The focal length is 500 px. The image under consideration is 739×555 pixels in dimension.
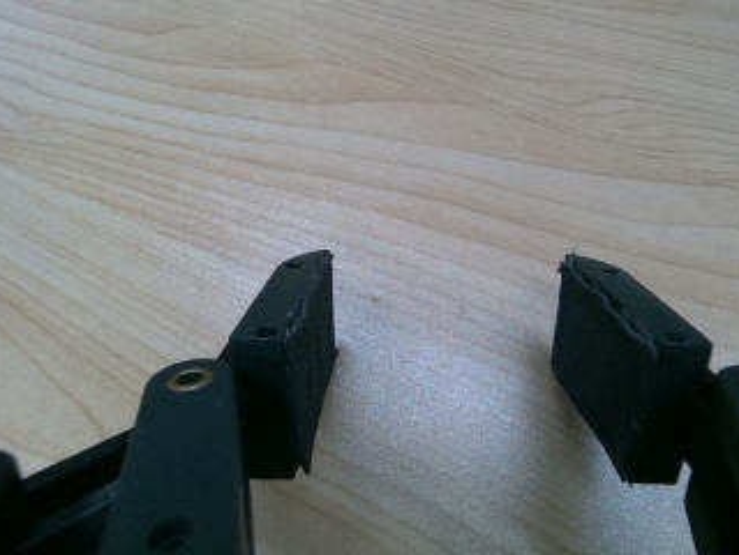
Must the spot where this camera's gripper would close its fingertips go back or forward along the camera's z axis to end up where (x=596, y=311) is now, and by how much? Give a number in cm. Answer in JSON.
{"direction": "back", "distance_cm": 3.3}

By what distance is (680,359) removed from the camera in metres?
0.065

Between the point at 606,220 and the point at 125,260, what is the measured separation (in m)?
0.123

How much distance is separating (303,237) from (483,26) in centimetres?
11.7

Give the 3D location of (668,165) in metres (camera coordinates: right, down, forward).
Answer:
(0.087, -0.033, 0.139)

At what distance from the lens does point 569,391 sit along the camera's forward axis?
0.098 meters

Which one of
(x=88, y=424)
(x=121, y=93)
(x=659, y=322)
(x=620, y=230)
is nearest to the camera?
(x=659, y=322)

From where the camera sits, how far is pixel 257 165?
0.145 meters

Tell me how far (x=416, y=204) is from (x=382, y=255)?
0.019 m

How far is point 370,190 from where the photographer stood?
0.138 meters

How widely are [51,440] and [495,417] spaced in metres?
0.088

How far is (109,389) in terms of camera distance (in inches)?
4.23

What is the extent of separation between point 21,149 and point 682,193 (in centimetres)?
19.0

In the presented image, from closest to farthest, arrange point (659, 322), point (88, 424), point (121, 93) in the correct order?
point (659, 322) → point (88, 424) → point (121, 93)

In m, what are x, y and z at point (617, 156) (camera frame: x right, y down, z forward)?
(0.073, -0.036, 0.142)

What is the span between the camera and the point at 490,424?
0.326 ft

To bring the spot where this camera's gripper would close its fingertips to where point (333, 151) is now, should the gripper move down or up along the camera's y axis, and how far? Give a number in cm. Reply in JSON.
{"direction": "up", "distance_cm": 4.5}

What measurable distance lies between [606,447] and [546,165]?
3.51 inches

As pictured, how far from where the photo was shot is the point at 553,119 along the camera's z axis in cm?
15.3

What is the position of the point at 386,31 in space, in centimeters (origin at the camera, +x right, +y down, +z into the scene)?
(0.7, -9.1, 18.4)

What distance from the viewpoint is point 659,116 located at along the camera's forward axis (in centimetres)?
15.2

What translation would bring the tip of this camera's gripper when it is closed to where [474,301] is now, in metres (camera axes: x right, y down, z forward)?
(0.008, -0.003, 0.005)

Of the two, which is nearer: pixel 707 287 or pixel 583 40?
pixel 707 287

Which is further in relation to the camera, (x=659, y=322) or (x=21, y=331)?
(x=21, y=331)

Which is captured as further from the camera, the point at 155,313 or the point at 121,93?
the point at 121,93

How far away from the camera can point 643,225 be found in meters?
0.127

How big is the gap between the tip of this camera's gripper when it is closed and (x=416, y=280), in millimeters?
13
